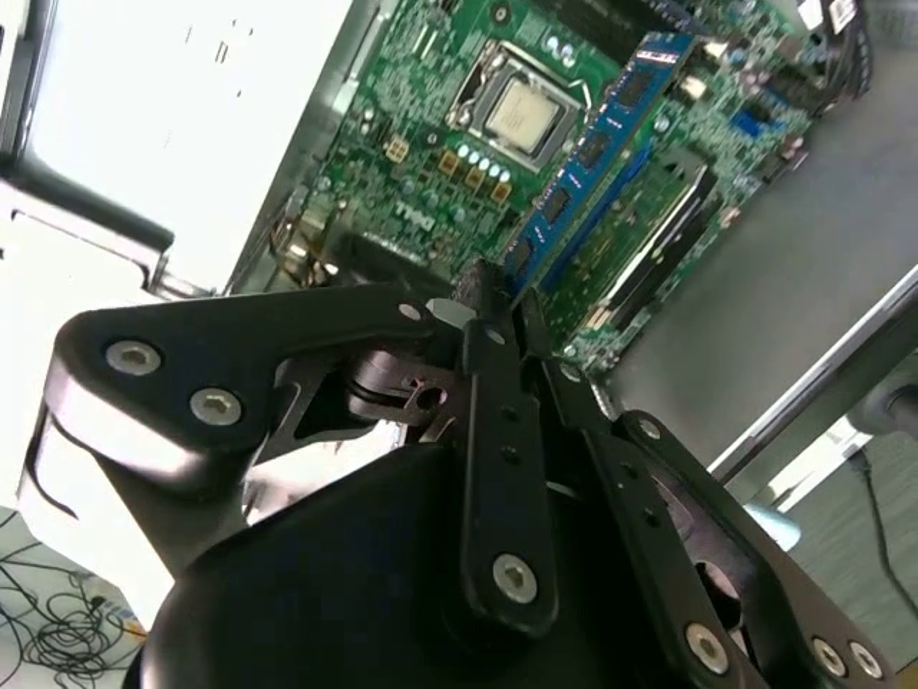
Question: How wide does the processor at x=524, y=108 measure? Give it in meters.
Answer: Roughly 0.036 m.

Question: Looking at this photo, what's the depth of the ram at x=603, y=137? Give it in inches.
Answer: Roughly 6.0 in.

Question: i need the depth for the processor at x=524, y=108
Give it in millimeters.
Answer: Roughly 323 mm.

